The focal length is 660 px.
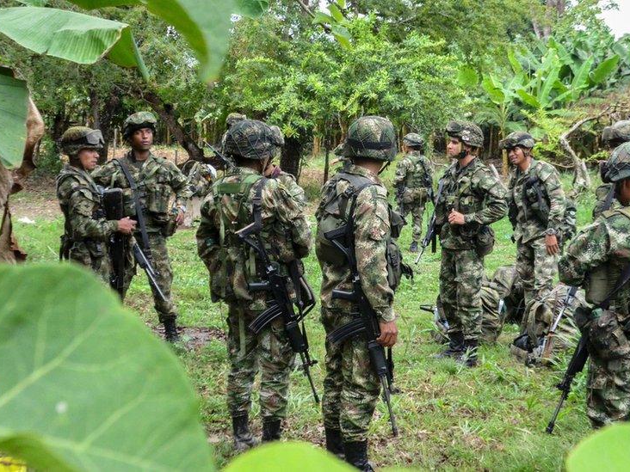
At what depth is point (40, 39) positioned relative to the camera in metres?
1.18

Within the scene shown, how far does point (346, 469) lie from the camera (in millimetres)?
264

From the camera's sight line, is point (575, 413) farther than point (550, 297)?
No

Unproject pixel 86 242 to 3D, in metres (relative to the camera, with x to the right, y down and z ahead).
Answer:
(-1.65, 0.04, 4.86)

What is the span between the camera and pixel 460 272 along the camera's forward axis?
5320 mm

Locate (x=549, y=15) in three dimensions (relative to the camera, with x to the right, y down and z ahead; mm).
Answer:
(6840, -6451, 19067)

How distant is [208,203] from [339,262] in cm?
88

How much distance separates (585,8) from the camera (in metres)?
18.2

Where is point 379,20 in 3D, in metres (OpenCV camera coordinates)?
(1.12, -3.77, 11.52)

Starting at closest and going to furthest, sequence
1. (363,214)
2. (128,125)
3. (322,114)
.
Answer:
(363,214) < (128,125) < (322,114)

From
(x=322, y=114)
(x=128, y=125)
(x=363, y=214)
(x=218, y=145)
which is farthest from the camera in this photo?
(x=218, y=145)

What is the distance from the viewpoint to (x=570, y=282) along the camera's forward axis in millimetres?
3375

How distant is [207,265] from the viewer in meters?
3.95

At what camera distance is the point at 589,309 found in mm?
3421

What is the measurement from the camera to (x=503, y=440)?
396 centimetres

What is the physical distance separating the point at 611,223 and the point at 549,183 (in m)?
2.73

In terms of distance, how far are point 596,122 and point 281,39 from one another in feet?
22.3

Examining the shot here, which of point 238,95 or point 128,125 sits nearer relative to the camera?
point 128,125

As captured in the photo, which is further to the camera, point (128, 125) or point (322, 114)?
point (322, 114)

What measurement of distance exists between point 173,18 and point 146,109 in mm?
12521

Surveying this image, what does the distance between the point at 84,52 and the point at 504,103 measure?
44.1 ft

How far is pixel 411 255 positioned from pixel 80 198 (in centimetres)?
546

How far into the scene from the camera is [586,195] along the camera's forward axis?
1180cm
